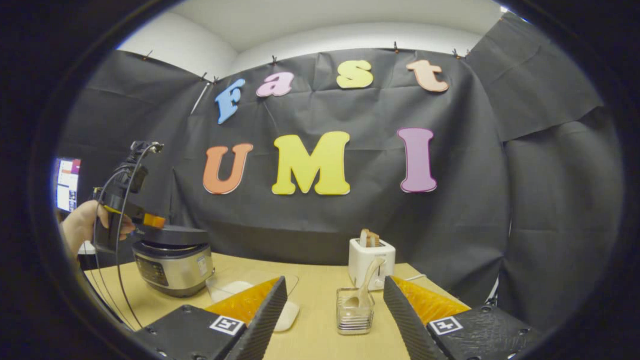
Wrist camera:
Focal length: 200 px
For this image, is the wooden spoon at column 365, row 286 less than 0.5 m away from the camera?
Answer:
yes
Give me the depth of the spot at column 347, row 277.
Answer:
0.628 m
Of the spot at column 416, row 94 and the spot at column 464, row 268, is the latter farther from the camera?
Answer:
no
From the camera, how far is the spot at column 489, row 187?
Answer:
0.596 m
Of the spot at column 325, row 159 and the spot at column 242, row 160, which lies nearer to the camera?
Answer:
the spot at column 325, row 159
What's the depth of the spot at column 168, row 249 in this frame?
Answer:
0.357 m
